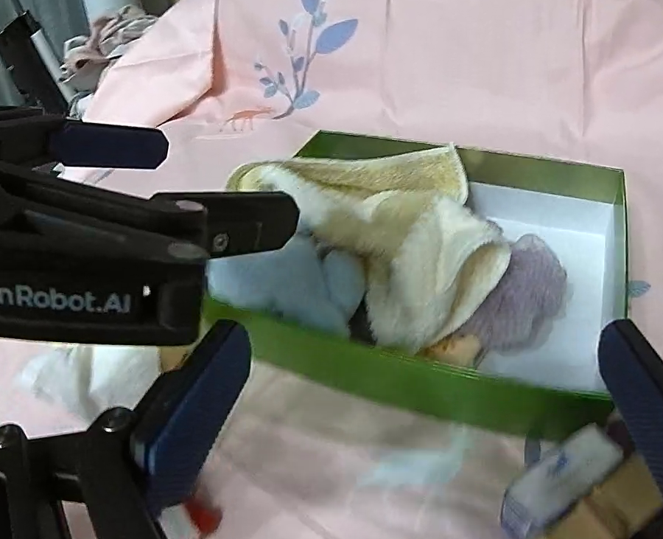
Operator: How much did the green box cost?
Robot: I can't tell its price from the photo.
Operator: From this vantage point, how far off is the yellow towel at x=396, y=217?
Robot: 261 mm, roughly.
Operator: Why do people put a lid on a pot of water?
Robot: A lid traps heat, so the water boils faster.
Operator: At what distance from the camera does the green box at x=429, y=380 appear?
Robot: Depth: 232 mm.
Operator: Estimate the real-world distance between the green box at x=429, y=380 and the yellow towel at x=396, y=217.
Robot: Around 96 mm, point to point.
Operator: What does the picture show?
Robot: Black robot grippers are near an open green box holding a pale yellow cloth and soft blue and purple items, on a pink patterned fabric.
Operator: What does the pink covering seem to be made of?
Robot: It seems to be made of fabric.
